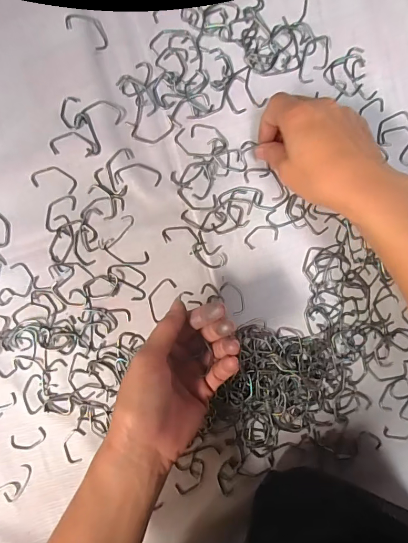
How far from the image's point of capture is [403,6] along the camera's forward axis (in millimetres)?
348

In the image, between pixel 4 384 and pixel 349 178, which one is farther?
pixel 4 384

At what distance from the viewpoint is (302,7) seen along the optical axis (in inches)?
13.55

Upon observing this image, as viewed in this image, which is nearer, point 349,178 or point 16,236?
point 349,178

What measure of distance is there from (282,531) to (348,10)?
455mm

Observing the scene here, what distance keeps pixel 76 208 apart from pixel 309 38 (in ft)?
0.863

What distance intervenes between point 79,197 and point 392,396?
353 mm

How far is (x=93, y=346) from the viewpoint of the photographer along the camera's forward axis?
14.00 inches

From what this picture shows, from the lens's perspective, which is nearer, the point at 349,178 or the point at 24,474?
the point at 349,178

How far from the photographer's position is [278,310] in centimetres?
36.3

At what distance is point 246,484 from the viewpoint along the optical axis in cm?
36.5

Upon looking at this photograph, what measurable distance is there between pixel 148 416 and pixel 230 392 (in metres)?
0.117

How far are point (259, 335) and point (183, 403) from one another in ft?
0.348

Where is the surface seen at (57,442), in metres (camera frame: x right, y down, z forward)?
(-0.139, 0.162, 0.359)

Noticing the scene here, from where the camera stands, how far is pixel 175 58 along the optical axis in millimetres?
342

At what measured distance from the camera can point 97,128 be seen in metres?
0.339

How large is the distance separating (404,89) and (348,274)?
0.591ft

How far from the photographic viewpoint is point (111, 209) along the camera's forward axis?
34.9 centimetres

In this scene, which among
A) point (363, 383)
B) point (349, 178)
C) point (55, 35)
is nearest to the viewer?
point (349, 178)

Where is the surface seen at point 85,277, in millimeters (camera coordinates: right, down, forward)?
(-110, 6, 351)

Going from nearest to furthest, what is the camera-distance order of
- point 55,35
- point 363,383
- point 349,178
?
point 349,178
point 55,35
point 363,383

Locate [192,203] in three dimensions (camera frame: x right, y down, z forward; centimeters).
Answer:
(-1.1, -6.3, 35.2)

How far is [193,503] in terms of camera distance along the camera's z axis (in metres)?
0.368
